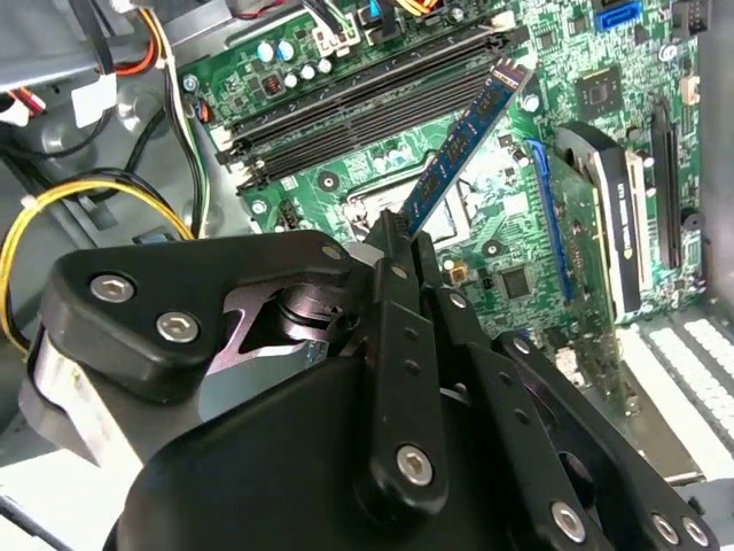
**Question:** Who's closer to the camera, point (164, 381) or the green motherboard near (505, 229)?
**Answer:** Point (164, 381).

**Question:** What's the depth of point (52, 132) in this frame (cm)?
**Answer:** 25.3 centimeters.

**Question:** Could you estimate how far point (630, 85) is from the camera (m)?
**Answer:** 0.227 meters.

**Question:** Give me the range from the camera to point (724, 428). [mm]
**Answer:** 228 millimeters.

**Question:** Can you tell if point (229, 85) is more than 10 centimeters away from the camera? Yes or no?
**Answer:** Yes.

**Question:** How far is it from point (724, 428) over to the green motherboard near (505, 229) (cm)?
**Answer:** 15.0 centimeters.

